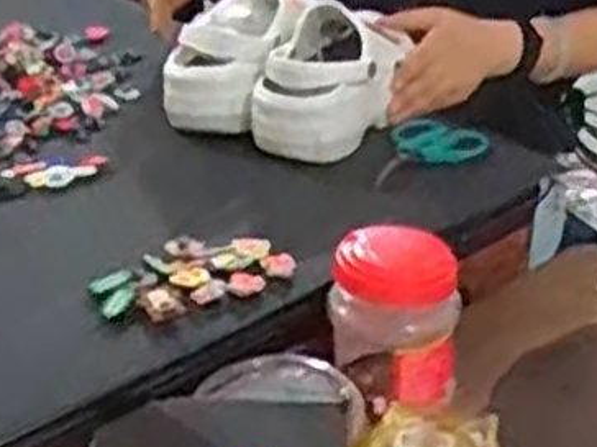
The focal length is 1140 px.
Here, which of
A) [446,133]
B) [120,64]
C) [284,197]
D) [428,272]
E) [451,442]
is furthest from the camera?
[120,64]

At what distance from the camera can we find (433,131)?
3.473ft

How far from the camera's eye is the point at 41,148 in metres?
1.044

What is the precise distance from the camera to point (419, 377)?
806mm

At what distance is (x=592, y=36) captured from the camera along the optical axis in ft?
3.993

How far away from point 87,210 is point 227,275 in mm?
155

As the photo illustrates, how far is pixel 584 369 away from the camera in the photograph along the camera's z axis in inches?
36.02

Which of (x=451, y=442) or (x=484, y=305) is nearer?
(x=451, y=442)

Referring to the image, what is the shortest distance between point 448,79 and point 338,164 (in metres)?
0.176

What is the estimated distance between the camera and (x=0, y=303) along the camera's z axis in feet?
2.642

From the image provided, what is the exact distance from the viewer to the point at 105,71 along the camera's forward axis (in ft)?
3.937

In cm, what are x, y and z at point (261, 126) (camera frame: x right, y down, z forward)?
(-3.3, -8.7, 102.0)

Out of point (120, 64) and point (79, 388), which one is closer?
point (79, 388)

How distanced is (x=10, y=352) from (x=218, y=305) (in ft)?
0.472

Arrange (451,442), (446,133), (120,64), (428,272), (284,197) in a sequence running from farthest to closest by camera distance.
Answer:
(120,64) → (446,133) → (284,197) → (428,272) → (451,442)

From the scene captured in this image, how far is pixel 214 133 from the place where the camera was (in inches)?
41.44

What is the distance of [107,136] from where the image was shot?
3.527ft

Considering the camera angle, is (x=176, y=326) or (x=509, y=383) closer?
(x=176, y=326)

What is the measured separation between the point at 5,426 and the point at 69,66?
1.859 feet

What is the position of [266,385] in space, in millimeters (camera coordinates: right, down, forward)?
(-22, 111, 785)

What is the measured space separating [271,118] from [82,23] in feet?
1.435

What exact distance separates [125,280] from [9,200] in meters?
0.179

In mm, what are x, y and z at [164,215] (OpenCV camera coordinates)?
(-107, -7, 924)
